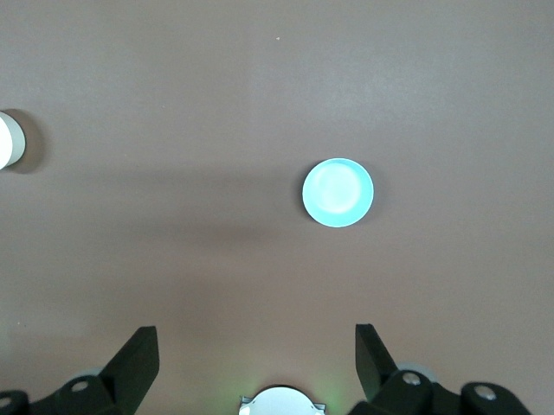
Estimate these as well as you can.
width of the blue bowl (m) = 0.122
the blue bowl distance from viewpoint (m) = 0.606
